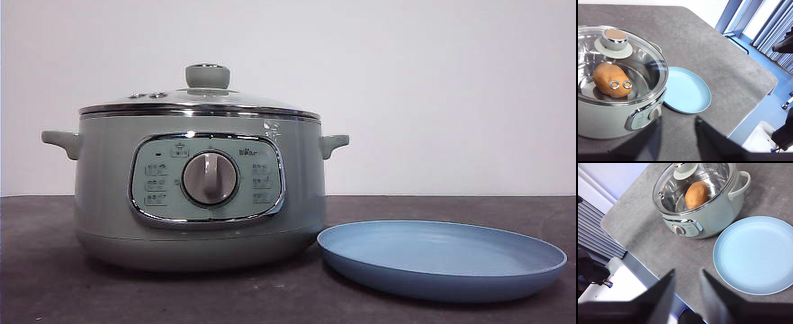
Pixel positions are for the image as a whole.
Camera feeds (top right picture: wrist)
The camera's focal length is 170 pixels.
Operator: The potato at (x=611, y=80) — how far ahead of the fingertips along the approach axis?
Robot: 22.7 centimetres
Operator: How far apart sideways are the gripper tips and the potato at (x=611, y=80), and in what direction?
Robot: 14.6 centimetres to the left
